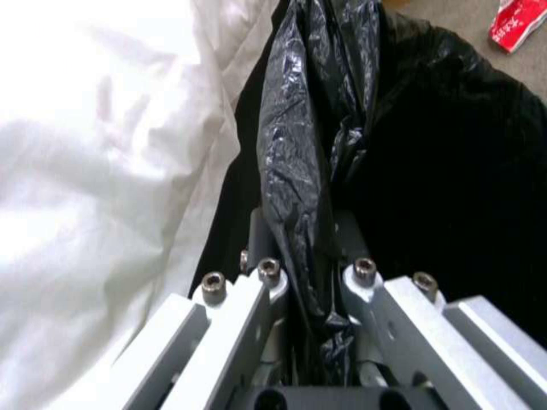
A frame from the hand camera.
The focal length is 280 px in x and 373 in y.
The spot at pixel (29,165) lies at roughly 7.4 in from the camera.
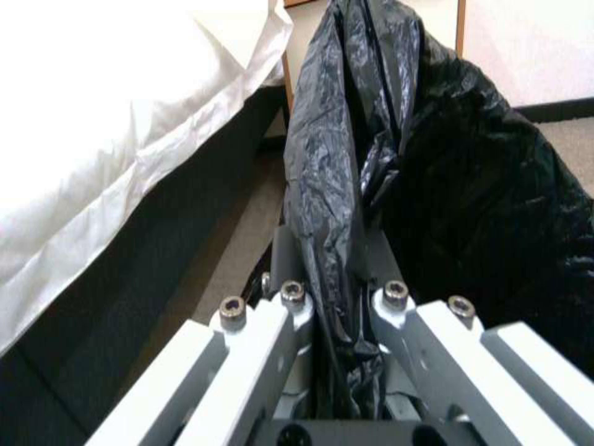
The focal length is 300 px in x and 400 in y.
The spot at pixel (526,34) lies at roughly 35.3 in from the camera.
